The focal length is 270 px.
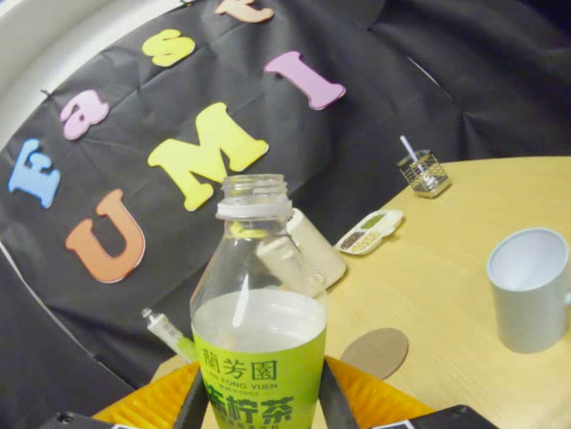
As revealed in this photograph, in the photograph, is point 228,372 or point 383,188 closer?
point 228,372

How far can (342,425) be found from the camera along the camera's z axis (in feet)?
0.212

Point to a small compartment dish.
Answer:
(369, 232)

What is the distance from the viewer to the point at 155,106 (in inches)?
32.76

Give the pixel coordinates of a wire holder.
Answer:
(422, 172)

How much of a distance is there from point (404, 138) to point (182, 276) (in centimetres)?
80.2

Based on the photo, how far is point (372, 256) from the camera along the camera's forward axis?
56.0 centimetres

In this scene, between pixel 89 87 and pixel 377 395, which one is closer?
pixel 377 395

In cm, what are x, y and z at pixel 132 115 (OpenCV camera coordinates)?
(-53.7, -43.7, 82.3)

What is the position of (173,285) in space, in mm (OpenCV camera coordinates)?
(-362, 258, 804)

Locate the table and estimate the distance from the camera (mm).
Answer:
(461, 280), 294 mm

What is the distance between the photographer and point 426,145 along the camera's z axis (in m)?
0.859

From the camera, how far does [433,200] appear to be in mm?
601

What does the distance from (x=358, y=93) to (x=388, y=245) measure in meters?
0.646

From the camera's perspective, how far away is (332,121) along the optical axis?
0.848 m

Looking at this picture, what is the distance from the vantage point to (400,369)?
22.8cm

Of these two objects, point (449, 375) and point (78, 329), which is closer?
point (449, 375)

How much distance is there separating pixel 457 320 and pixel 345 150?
71.3cm

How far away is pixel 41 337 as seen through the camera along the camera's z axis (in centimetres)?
53.8

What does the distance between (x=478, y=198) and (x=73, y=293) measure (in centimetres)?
123.1
